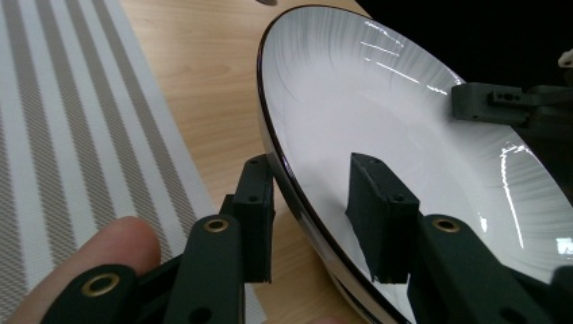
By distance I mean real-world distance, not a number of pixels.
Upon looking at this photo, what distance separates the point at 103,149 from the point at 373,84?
0.189 meters

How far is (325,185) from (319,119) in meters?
0.046

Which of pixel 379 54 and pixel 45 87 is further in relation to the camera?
pixel 45 87

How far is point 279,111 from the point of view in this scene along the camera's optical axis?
12.9 centimetres

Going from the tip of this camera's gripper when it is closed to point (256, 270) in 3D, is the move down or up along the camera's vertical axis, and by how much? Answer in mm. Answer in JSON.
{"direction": "down", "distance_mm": 21}

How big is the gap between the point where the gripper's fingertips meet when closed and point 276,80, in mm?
52

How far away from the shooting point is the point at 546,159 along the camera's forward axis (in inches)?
7.40

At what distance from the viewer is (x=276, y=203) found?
23.5 cm

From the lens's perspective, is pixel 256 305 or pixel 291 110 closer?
pixel 291 110

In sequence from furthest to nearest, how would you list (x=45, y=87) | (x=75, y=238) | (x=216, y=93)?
(x=216, y=93), (x=45, y=87), (x=75, y=238)

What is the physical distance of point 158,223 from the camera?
0.189m

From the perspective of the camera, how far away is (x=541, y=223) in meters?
0.161

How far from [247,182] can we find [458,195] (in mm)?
143

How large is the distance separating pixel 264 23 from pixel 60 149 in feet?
0.996

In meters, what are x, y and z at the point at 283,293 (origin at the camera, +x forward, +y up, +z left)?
(0.194, -0.087, 0.002)

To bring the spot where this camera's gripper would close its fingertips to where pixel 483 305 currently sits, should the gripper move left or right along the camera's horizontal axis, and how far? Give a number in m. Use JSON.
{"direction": "right", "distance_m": 0.022}

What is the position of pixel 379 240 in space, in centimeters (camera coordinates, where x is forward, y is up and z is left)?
(7.5, -2.0, -2.4)

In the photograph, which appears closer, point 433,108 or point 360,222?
point 360,222

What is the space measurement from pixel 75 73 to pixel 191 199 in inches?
5.62

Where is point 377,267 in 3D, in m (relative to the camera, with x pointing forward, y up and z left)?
(0.077, -0.028, -0.024)

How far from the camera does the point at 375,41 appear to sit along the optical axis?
185 mm

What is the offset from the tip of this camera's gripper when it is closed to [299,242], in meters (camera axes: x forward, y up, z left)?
(0.109, -0.053, 0.000)

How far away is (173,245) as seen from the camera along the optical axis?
185 mm

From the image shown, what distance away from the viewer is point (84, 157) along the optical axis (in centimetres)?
19.6

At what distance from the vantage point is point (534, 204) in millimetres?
167

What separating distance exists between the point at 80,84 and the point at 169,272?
0.757ft

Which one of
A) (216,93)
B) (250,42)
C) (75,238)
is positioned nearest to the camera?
(75,238)
